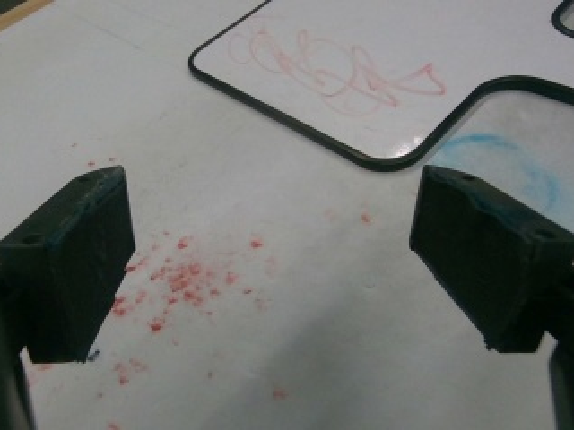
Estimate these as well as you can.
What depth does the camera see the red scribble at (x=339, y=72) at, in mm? Around 213 mm.
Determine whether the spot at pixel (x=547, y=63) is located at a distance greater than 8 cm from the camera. Yep
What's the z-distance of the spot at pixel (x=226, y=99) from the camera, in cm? About 22.0 cm.
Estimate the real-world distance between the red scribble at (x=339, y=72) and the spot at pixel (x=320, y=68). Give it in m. Approximately 0.012 m.
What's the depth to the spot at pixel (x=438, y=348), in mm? I'd say 131 mm.
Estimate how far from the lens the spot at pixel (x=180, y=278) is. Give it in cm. About 15.7 cm from the camera.
